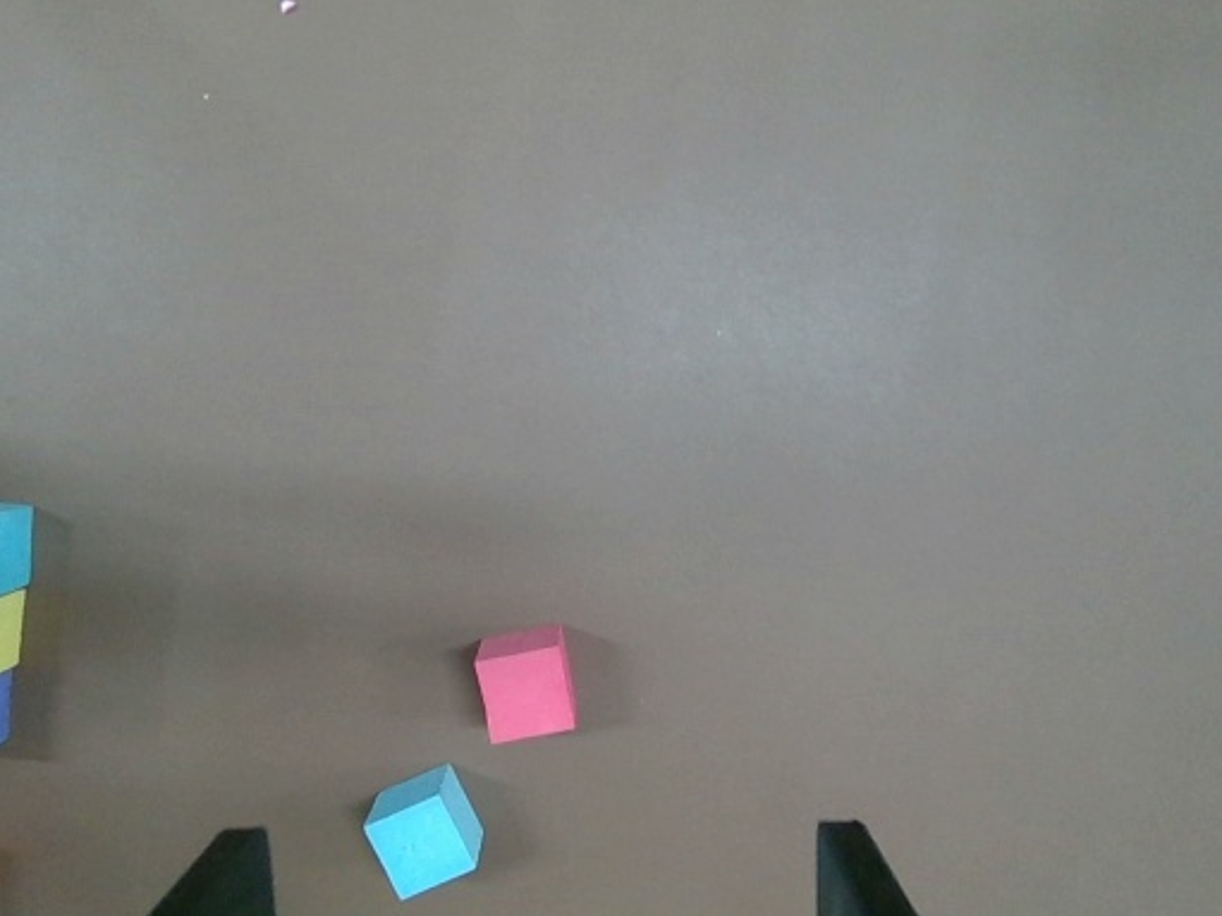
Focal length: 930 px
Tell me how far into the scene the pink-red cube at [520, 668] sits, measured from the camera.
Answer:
About 62.3 cm.
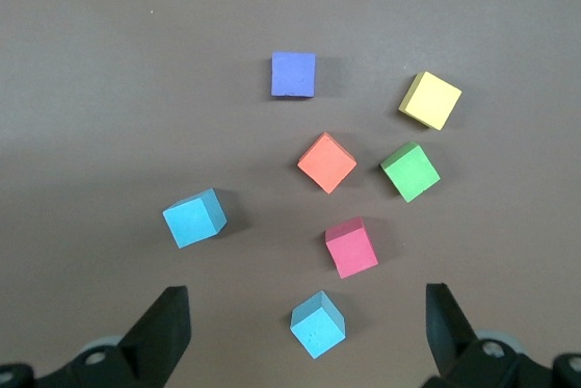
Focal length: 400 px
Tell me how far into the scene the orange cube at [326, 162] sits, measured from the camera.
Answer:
About 56.5 cm.
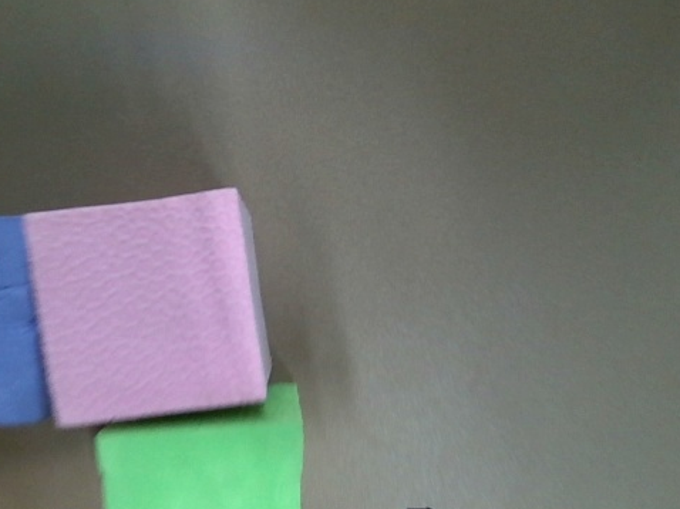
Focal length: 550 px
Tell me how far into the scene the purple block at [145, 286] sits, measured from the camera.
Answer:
About 15.4 cm.
